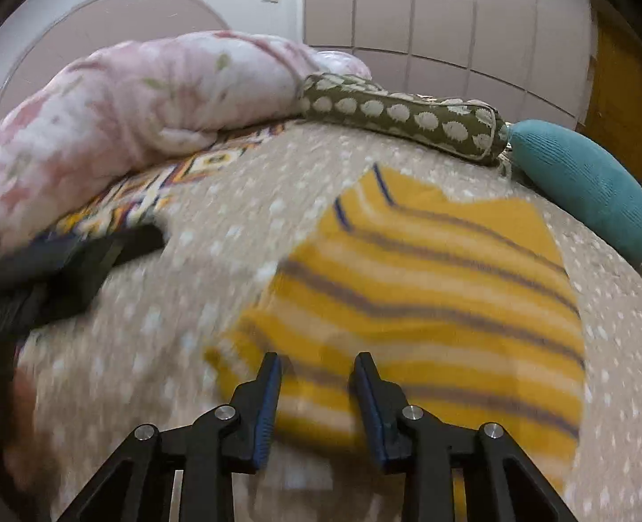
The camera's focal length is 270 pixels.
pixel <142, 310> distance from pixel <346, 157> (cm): 33.4
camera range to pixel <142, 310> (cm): 17.6
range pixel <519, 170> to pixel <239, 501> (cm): 62.5
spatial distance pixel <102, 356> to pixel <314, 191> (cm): 26.4
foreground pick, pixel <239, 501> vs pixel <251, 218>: pixel <239, 501>
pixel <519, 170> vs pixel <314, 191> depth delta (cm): 11.7
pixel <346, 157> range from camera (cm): 38.7
